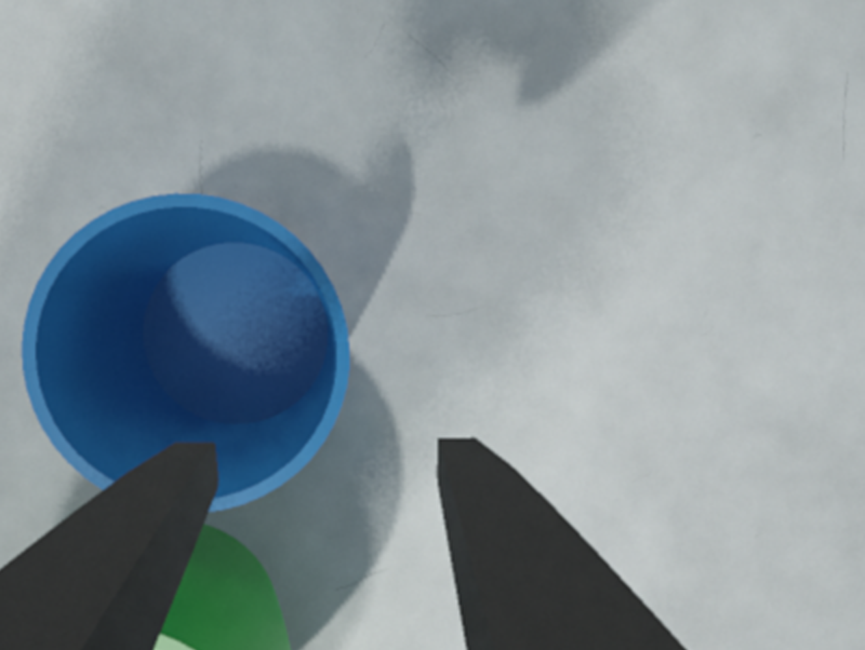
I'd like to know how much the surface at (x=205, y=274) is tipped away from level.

Approx. 0 degrees.

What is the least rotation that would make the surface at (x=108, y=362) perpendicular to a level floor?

Approx. 3 degrees.

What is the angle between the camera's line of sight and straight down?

Approx. 10 degrees.

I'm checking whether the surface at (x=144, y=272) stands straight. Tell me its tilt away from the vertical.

Approx. 4 degrees.

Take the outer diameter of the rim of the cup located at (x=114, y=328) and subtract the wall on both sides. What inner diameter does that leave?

Approx. 3 in.

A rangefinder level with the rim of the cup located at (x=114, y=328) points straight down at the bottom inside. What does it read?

Approx. 3 in.

